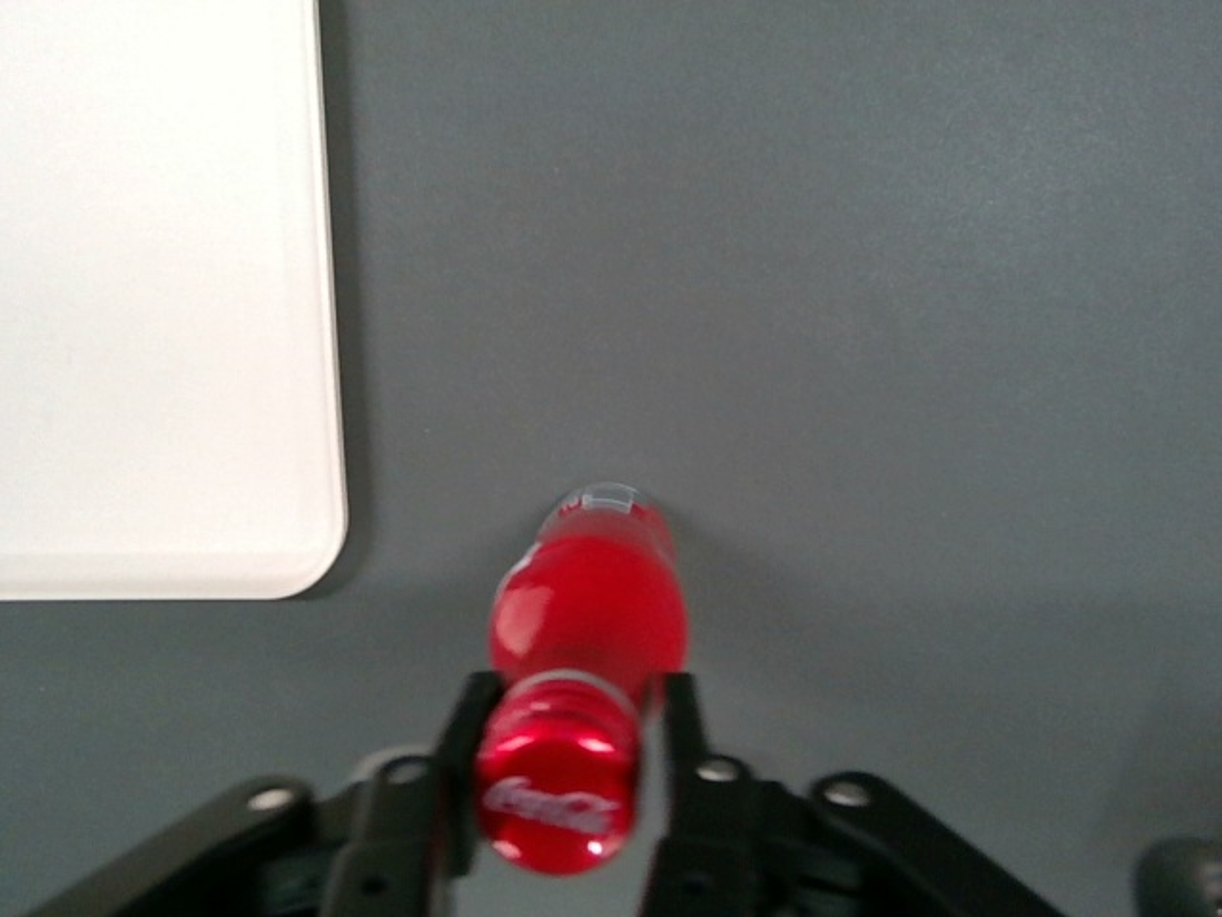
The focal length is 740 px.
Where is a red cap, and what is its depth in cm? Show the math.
Position in the image: (558, 755)
Edge pixels: (557, 673), (557, 874)
Span in pixels = 874 − 673 = 201 px
Real span ≈ 3.1 cm
Depth = focal length × real span / span in pixels = 740 × 3.1 / 201 = 11.4 cm
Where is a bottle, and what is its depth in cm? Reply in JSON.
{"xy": [587, 629], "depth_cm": 15.3}
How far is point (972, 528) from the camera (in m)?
0.29
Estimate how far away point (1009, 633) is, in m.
0.29
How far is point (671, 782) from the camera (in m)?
0.11
